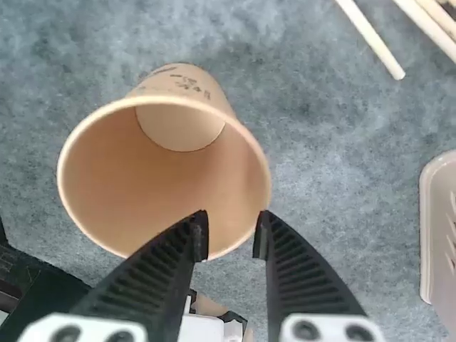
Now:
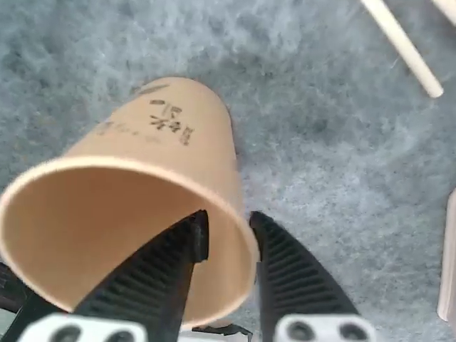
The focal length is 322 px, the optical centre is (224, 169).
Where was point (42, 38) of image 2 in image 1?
[69, 27]
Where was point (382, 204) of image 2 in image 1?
[363, 181]
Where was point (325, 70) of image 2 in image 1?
[307, 58]
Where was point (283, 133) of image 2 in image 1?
[272, 114]
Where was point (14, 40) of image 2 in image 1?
[43, 29]
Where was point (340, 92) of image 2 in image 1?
[320, 79]
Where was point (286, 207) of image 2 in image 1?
[277, 186]
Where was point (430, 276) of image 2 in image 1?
[411, 256]
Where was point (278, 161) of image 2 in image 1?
[269, 139]
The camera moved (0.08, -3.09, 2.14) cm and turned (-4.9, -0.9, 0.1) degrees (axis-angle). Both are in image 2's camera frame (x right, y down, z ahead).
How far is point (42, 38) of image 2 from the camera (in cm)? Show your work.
Same point in image 1: (69, 27)
Lens distortion: small
Without the rotation = (69, 27) rotated by (4.9, 0.9, -0.1) degrees = (68, -6)
Shift in y = -6 - 38 = -44 px
Pixels from centre = -6 - 169 = -175 px
Depth = (focal length * move down - pixels from centre * move ahead) / shift = (322 * (-3.09) - (-175) * 2.14) / (-44) = (-994.98 - (-374.5)) / (-44) = -620.48 / (-44) = 14.1 cm
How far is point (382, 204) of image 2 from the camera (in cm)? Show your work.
Same point in image 1: (363, 181)
Lens distortion: small
Without the rotation = (363, 181) rotated by (4.9, 0.9, -0.1) degrees = (369, 153)
Shift in y = 153 - 204 = -51 px
Pixels from centre = 153 - 169 = -16 px
Depth = (focal length * move down - pixels from centre * move ahead) / shift = (322 * (-3.09) - (-16) * 2.14) / (-51) = (-994.98 - (-34.24)) / (-51) = -960.74 / (-51) = 18.8 cm
